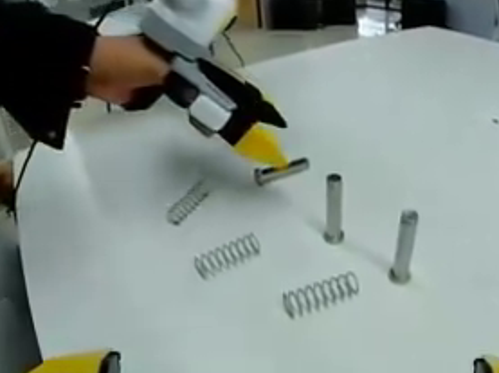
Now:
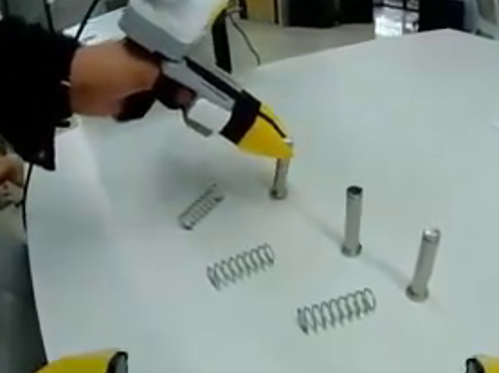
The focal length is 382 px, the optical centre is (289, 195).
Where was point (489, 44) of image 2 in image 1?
[471, 40]
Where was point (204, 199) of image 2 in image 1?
[191, 194]
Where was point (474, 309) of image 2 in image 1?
[456, 290]
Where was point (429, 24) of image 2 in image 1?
[412, 23]
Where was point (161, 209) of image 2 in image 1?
[149, 206]
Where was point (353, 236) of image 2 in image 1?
[335, 224]
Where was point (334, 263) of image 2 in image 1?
[317, 251]
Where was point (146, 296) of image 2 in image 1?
[136, 288]
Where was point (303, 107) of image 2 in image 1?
[286, 105]
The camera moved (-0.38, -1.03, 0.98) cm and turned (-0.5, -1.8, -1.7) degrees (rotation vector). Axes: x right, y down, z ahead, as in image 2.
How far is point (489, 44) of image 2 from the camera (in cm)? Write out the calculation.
Same point in image 1: (471, 40)
Lens distortion: too large to triangulate
Depth ≈ 91.6 cm
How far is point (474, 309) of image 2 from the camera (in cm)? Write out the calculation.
Same point in image 1: (456, 290)
Lens distortion: too large to triangulate
Depth ≈ 24.1 cm
